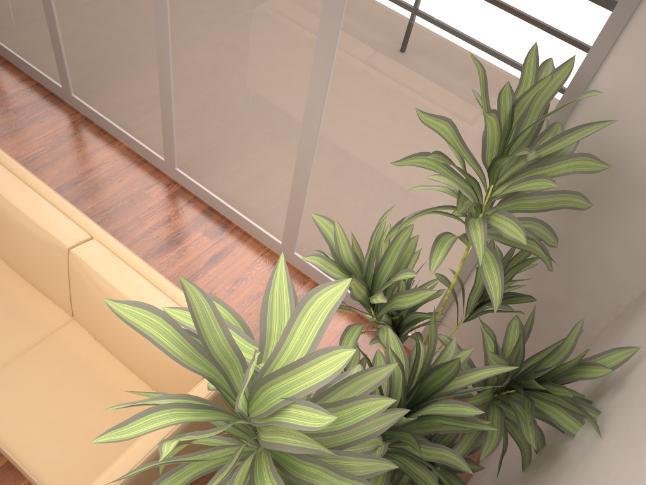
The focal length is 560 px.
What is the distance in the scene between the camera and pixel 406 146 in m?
2.52

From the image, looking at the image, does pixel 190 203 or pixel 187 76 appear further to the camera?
pixel 190 203

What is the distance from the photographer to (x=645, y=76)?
181 centimetres

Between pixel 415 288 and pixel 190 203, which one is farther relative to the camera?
pixel 190 203

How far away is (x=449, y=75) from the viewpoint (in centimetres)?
221

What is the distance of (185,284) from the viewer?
3.01 feet

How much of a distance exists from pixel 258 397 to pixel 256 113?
88.8 inches

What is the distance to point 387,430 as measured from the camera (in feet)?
5.34

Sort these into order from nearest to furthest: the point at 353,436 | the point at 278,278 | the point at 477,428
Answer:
the point at 278,278 < the point at 353,436 < the point at 477,428

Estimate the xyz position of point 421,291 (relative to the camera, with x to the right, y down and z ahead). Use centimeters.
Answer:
(31, 16, 176)

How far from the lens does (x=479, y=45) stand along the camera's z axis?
2.08 metres

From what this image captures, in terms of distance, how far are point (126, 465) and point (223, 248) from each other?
73.6 inches

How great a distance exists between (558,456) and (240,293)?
2098mm

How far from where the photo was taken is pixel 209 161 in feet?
11.5

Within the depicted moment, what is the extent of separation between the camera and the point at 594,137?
79.0 inches

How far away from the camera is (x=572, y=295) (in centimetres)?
240

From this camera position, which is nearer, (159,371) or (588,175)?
(588,175)

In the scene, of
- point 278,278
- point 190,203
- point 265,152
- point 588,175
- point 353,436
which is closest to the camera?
point 278,278

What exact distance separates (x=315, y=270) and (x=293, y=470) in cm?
235

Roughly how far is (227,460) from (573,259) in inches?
67.0

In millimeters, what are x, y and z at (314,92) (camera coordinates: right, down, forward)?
(-39, -690, 2668)

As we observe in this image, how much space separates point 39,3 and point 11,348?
2.36m

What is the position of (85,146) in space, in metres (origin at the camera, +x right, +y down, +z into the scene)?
(-1.64, -0.66, 3.94)
